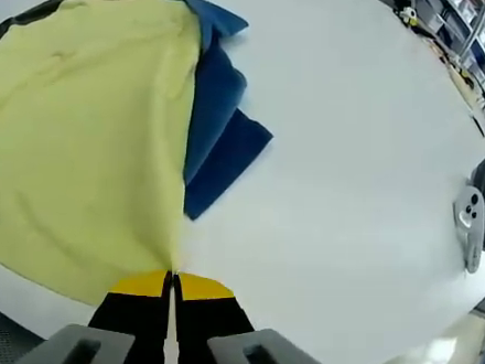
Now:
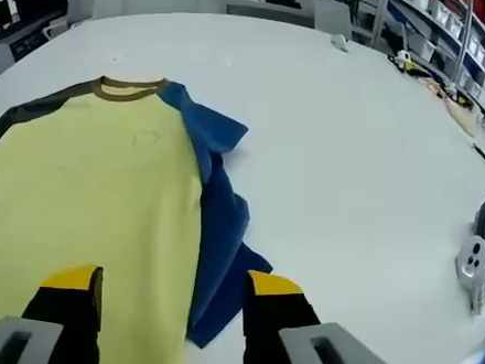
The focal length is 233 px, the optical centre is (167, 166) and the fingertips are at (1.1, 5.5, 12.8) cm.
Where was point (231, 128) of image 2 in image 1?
[232, 18]
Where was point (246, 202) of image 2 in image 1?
[244, 76]
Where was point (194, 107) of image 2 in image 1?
[194, 0]
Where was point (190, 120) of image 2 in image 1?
[190, 7]
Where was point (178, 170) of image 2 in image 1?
[175, 50]
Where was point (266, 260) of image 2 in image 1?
[264, 128]
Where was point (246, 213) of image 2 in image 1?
[243, 82]
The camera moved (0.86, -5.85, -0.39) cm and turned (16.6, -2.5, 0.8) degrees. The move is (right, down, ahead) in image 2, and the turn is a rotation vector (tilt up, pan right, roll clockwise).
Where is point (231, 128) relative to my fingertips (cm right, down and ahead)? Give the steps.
Same point in image 1: (232, 18)
Lens distortion: too large to triangulate
Estimated depth ≈ 25.5 cm
Right of the camera ≈ 7.3 cm
Down from the camera ≈ -4.3 cm
From the fingertips = (right, down, depth) − fingertips = (7.3, -4.3, 25.5) − (1.1, 5.5, 12.8) = (6.2, -9.8, 12.7) cm
Between the fingers? no
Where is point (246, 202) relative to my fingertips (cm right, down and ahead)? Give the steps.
Same point in image 1: (244, 76)
Lens distortion: too large to triangulate
Estimated depth ≈ 20.0 cm
Right of the camera ≈ 7.1 cm
Down from the camera ≈ 3.3 cm
From the fingertips = (right, down, depth) − fingertips = (7.1, 3.3, 20.0) − (1.1, 5.5, 12.8) = (6.0, -2.2, 7.2) cm
Between the fingers? no
